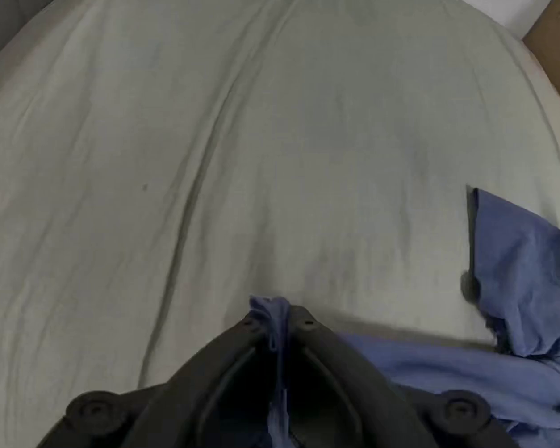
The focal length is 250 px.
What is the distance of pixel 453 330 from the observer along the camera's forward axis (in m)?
0.146

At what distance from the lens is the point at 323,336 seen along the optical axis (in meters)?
0.084

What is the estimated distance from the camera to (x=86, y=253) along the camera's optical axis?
13.6 cm

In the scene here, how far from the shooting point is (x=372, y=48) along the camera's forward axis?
0.228m

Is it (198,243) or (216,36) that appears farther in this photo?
(216,36)

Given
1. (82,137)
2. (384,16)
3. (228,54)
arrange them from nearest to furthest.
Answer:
(82,137)
(228,54)
(384,16)

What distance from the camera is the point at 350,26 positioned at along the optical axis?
24.0 centimetres

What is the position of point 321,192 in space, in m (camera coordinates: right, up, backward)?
(0.027, 0.021, -0.166)

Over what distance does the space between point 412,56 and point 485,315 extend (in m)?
0.289

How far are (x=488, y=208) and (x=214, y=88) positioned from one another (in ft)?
0.858

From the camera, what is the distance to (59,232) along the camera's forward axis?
0.137m

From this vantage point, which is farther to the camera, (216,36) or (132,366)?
(216,36)

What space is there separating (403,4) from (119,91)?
1.532ft

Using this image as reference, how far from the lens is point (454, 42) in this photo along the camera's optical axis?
280mm

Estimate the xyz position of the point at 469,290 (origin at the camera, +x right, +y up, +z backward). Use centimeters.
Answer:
(14.4, -5.3, -15.6)

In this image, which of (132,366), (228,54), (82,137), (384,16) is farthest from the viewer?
(384,16)

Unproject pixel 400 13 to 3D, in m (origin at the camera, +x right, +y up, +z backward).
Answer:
(0.195, 0.331, -0.281)

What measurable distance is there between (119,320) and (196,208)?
86 millimetres

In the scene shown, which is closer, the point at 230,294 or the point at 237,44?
the point at 230,294

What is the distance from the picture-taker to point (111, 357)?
12.0 cm

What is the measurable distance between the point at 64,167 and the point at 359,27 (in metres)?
0.348

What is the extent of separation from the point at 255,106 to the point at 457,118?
0.690ft

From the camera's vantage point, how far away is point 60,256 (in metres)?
0.132
